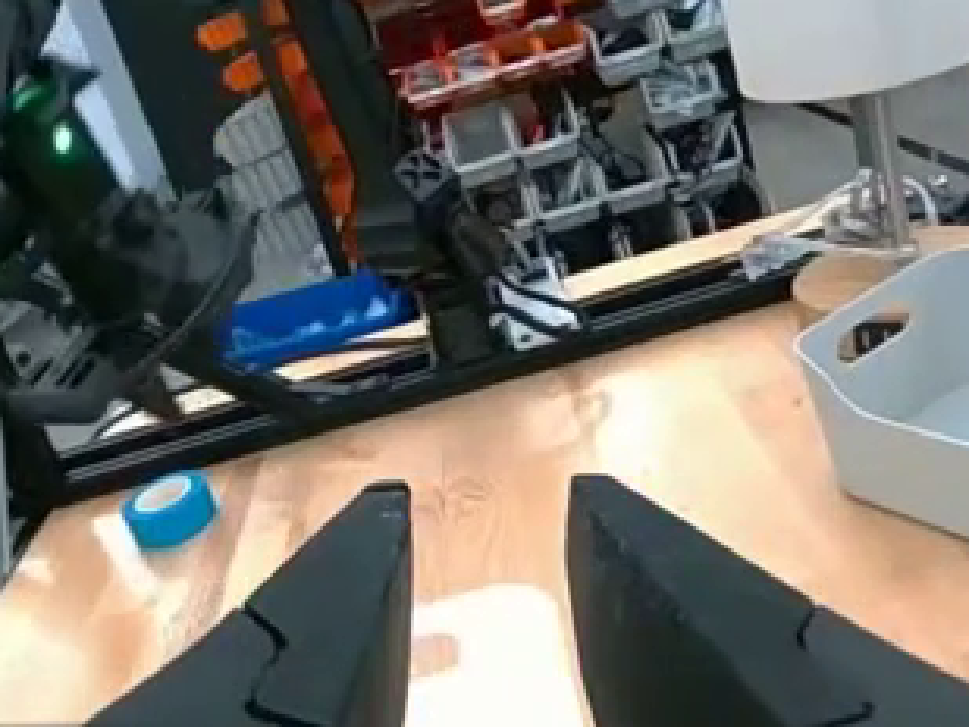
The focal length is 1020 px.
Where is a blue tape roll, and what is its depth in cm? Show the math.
Position in the image: (170, 512)
Endpoints: (133, 531), (212, 491)
Apparent span = √((212 - 133)² + (531 - 491)²) = 89 px
Actual span ≈ 5.9 cm
Distance from the camera = focal length · actual span / apparent span = 1020 · 5.9 / 89 = 67.6 cm
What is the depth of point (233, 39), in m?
2.896
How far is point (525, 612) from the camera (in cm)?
38.4
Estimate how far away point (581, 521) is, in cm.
9.7
